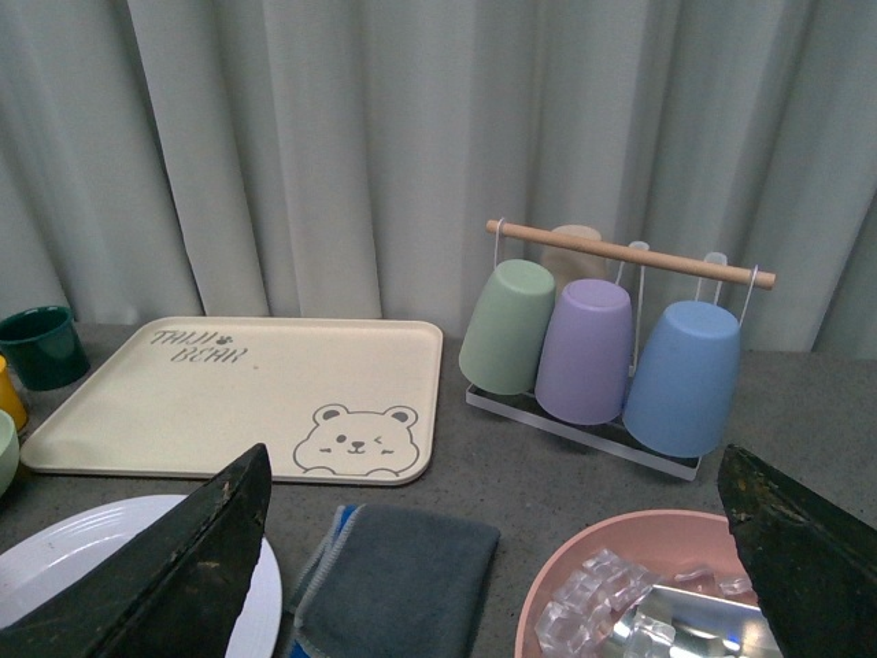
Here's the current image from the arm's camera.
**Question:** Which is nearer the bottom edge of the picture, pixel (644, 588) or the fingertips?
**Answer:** Pixel (644, 588) is nearer the bottom of the picture than the fingertips.

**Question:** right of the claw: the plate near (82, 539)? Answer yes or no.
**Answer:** no

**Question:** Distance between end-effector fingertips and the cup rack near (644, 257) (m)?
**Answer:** My estimate: 0.422 meters.

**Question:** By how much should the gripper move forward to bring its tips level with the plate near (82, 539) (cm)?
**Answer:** Approximately 19.4 centimeters.

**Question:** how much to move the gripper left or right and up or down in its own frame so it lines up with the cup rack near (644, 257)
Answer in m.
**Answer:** Shift 0.170 meters right and 0.109 meters down.

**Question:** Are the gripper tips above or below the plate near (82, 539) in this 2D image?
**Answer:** The gripper tips appear above the plate near (82, 539) in the 2D image.

